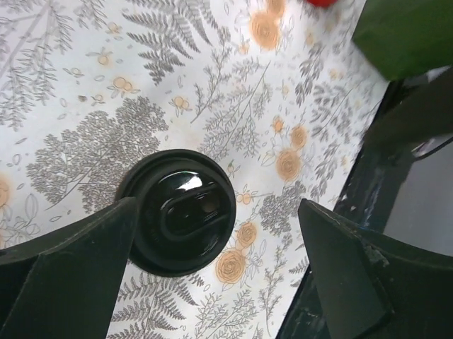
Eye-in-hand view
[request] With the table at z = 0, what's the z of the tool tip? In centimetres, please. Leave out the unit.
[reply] 14.3
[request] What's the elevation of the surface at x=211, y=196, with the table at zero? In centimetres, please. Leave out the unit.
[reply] 11.4
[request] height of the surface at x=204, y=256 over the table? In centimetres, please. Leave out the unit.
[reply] 10.8
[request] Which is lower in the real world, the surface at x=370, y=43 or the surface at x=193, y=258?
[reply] surface at x=370, y=43
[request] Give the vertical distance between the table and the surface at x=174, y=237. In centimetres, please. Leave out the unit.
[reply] 11.1
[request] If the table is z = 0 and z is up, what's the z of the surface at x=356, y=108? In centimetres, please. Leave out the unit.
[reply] 0.0
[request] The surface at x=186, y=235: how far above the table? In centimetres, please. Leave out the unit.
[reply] 11.2
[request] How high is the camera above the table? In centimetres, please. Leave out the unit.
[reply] 27.4
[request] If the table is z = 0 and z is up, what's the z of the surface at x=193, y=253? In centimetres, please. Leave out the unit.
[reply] 11.0
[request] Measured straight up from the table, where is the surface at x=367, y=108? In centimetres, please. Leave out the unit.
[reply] 0.0
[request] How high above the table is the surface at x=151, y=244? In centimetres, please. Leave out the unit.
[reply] 10.8
